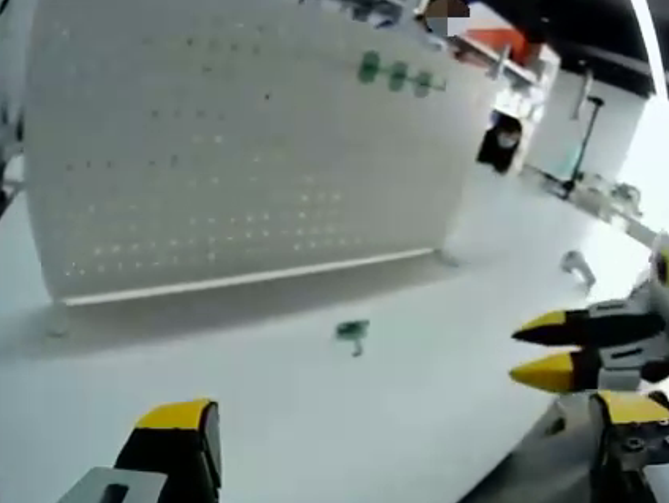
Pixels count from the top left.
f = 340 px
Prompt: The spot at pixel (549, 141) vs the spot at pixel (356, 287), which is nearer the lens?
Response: The spot at pixel (356, 287)

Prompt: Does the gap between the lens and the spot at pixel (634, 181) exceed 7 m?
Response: No

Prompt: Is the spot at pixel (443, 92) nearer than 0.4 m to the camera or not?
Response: No

